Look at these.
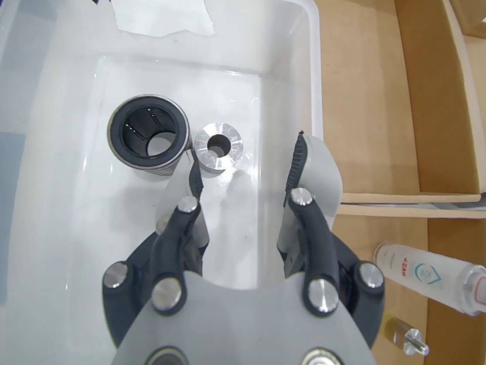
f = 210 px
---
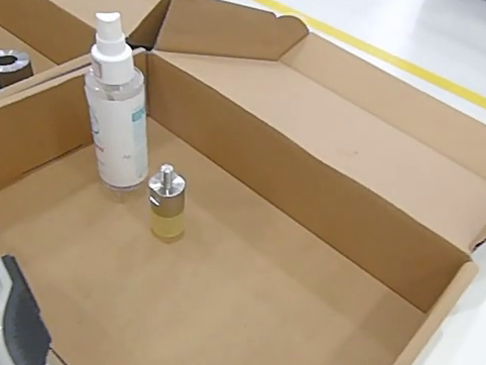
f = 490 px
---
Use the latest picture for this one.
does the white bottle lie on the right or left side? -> left
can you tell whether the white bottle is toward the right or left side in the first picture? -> right
